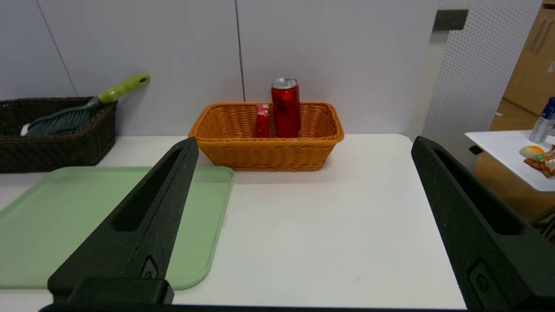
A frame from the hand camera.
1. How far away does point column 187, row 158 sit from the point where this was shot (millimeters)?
112 mm
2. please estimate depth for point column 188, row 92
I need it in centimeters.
65.8 cm
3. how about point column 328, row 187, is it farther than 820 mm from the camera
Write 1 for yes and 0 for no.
0
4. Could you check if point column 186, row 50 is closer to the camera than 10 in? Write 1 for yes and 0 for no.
0
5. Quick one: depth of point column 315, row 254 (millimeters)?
392 mm
